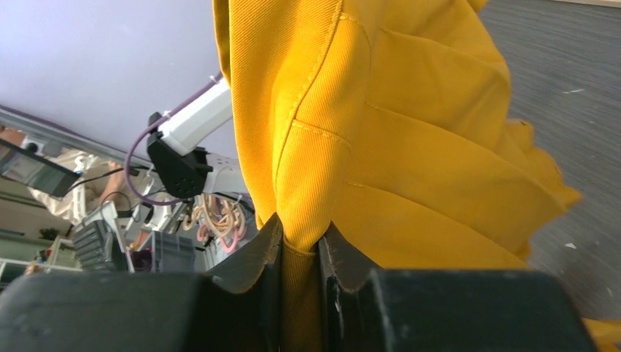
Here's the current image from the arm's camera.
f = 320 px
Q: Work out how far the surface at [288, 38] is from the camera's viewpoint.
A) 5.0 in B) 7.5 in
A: A)
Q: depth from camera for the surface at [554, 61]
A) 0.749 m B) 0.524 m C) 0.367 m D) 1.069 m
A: B)
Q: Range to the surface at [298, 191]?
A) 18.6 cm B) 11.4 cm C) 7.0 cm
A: B)
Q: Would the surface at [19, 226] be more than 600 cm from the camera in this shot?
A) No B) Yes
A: A)
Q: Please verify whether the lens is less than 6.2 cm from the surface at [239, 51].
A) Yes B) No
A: B)
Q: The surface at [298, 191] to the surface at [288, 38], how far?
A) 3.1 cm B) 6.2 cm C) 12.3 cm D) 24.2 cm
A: B)
